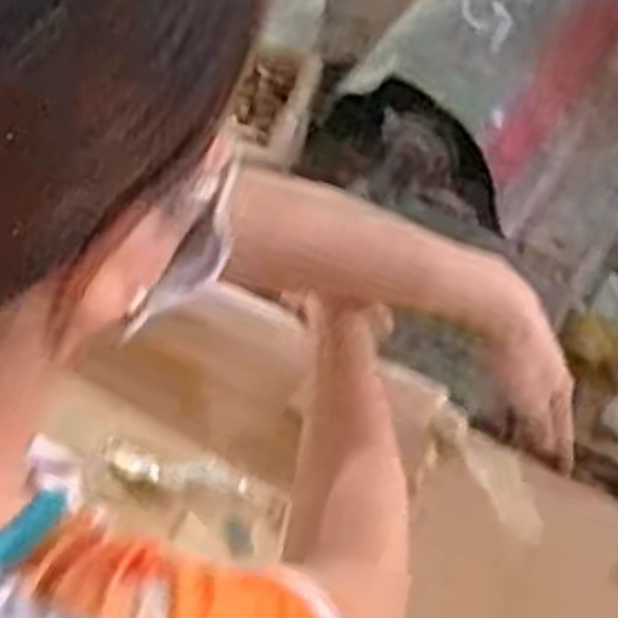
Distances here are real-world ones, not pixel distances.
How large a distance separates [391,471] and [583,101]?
53.6 centimetres

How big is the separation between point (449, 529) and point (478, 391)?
0.733ft

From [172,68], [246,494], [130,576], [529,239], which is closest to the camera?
[172,68]

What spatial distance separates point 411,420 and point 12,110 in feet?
1.868

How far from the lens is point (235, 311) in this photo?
91.9 cm

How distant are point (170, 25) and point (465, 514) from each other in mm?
601

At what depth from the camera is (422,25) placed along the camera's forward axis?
1.155 m

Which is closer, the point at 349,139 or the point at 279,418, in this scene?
the point at 279,418

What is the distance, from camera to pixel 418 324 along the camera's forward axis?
44.84 inches

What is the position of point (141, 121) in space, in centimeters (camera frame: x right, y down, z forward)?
(-4.9, -5.5, 38.0)

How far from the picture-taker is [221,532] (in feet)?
2.953

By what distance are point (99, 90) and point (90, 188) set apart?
1.21 inches

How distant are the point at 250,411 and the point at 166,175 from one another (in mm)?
548

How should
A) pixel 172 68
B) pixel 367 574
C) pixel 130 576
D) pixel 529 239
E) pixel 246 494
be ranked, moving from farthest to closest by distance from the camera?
1. pixel 529 239
2. pixel 246 494
3. pixel 367 574
4. pixel 130 576
5. pixel 172 68

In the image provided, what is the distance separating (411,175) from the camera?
1123mm

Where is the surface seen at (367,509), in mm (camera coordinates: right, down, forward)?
(33, 114, 756)

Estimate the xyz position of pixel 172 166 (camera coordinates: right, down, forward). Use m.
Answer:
(-0.042, -0.044, 0.402)

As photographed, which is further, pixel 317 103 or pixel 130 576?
pixel 317 103

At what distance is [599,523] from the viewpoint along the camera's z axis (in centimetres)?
92.6

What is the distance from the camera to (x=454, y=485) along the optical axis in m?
0.932

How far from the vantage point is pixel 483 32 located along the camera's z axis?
1120mm

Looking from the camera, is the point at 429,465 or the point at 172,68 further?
the point at 429,465

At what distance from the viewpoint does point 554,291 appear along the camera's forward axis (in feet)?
3.688
